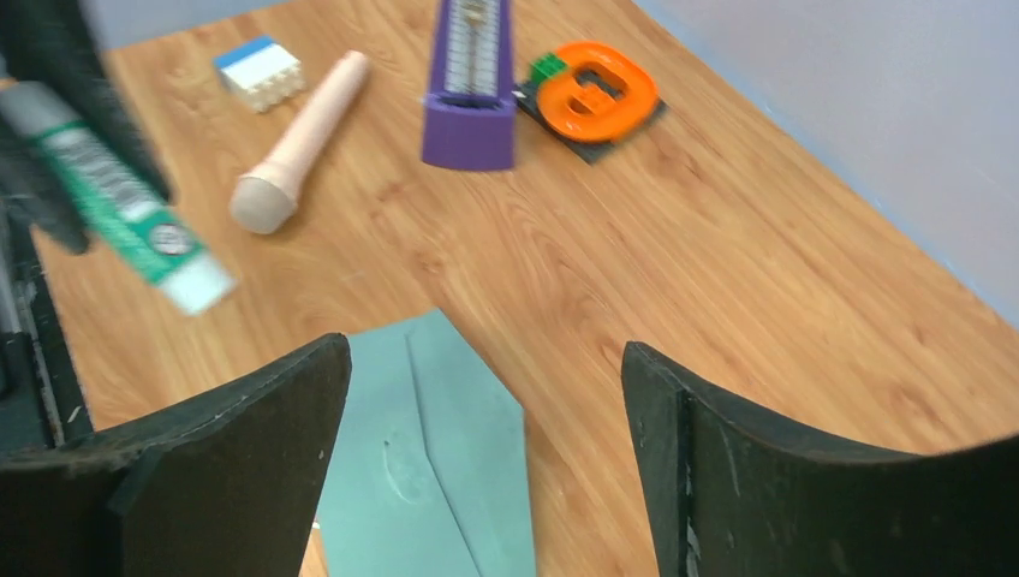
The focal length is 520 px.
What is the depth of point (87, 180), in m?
0.14
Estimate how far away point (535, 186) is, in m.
0.51
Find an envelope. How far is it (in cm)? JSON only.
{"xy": [421, 469], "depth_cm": 37.0}
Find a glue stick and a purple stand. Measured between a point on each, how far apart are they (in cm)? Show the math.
Glue stick: pixel (114, 198), depth ≈ 14.3 cm
Purple stand: pixel (469, 84), depth ≈ 45.4 cm
Offset in the image plane ≈ 17.2 cm
Depth offset = 45.4 - 14.3 = 31.1 cm
Total distance = √(offset in the image plane² + depth offset²) = √(17.2² + 31.1²) = 35.5 cm
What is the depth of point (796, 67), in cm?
54.5
